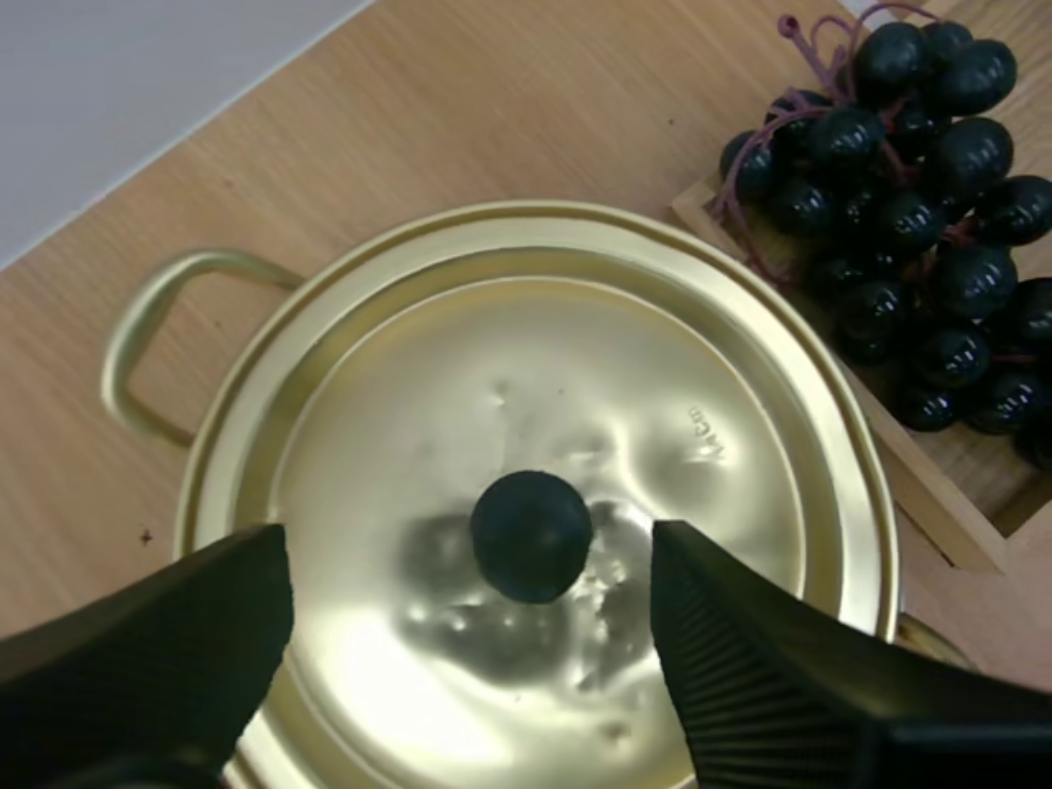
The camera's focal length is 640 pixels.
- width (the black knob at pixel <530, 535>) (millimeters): 25
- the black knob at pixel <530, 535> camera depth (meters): 0.12
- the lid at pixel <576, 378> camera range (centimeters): 16
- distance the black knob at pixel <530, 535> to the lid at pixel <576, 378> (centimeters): 5
